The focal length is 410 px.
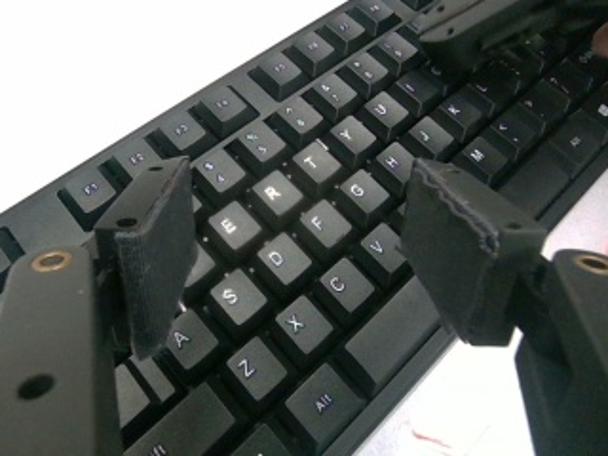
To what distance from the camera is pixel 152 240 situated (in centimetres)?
8.0

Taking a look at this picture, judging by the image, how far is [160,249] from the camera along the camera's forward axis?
8.5 cm

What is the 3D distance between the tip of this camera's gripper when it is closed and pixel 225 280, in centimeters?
3.4

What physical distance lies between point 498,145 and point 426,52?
48 millimetres

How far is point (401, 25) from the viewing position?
0.185 metres

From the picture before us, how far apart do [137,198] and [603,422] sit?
0.085m

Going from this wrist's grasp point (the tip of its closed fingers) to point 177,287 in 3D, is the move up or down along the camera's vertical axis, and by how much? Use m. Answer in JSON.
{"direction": "down", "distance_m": 0.019}

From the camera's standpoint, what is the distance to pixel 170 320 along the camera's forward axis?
0.310 feet

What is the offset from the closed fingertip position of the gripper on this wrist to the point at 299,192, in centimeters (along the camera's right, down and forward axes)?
(0.2, -0.7, 3.3)

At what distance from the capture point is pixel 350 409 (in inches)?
4.61

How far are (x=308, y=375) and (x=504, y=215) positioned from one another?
7.1cm

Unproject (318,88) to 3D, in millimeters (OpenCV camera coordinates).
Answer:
(5, -54, 160)

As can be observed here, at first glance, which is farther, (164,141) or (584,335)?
(164,141)

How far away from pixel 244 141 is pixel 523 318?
0.104m

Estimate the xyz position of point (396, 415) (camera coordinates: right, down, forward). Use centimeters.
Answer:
(2.9, 6.0, 13.4)

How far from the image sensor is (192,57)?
187mm

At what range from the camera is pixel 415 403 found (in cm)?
13.7

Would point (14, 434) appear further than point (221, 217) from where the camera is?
No

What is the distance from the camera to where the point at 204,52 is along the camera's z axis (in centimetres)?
19.0

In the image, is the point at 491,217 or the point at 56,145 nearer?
the point at 491,217

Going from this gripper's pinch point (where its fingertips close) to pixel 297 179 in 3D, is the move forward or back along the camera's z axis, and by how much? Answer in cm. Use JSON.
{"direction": "forward", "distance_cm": 3.9}

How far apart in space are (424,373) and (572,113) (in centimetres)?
12.8

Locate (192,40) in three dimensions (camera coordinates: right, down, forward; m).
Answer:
(-0.053, -0.089, 0.192)

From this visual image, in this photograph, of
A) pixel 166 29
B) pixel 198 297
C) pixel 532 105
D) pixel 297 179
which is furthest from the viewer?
pixel 166 29

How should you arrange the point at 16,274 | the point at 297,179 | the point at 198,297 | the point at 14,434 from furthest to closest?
the point at 297,179
the point at 198,297
the point at 16,274
the point at 14,434

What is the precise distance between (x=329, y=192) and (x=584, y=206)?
112mm

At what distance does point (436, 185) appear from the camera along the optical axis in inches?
3.77
